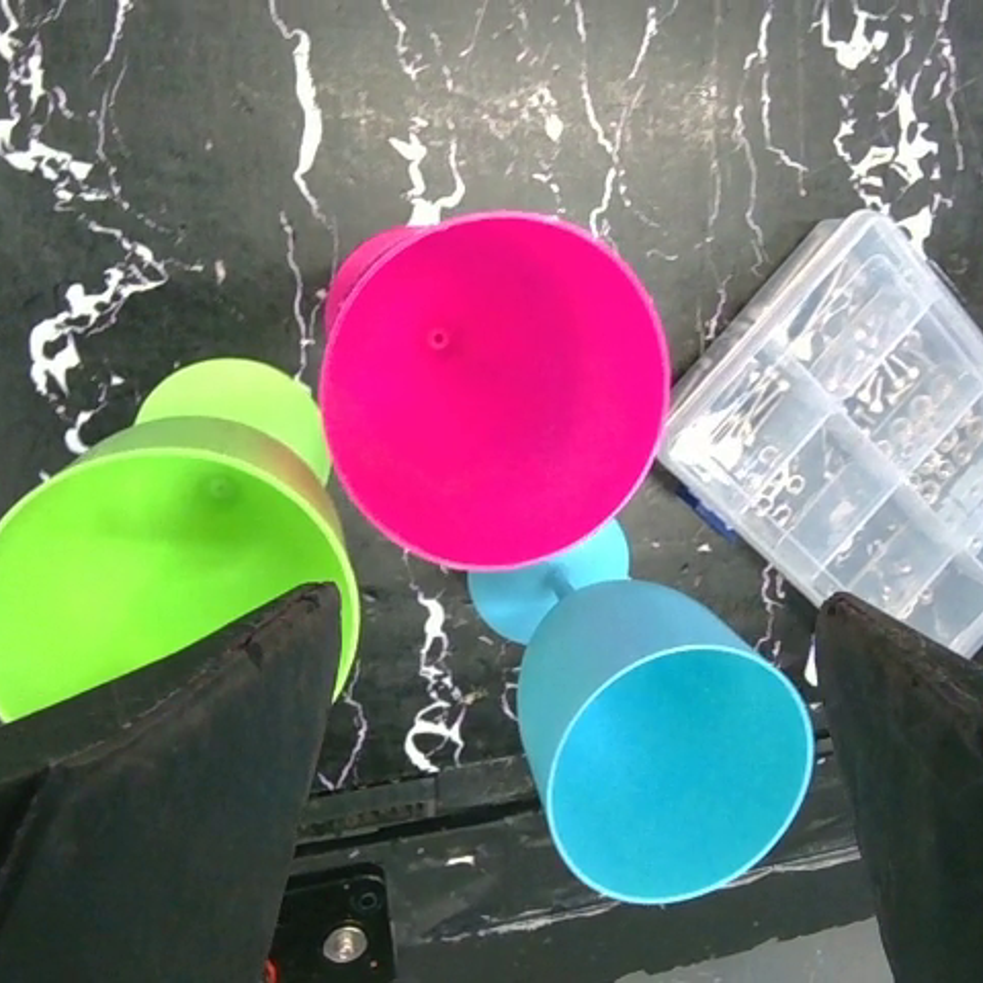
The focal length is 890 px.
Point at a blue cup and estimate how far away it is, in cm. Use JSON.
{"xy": [666, 738], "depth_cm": 30.6}
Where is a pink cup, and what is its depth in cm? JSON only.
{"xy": [498, 357], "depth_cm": 28.4}
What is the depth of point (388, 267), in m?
0.199
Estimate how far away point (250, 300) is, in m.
0.337
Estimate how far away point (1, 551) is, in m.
0.186
